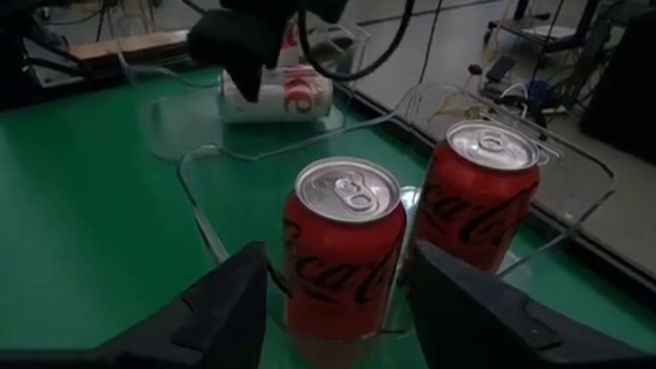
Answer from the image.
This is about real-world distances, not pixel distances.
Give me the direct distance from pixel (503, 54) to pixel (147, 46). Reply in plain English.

My estimate is 286.3 cm.

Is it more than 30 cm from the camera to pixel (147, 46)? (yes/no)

Yes.

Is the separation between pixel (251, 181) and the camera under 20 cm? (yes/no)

No.

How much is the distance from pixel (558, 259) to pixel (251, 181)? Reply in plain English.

I'd say 28.6 cm.

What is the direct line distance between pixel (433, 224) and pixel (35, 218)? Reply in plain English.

Straight line: 33.6 cm.

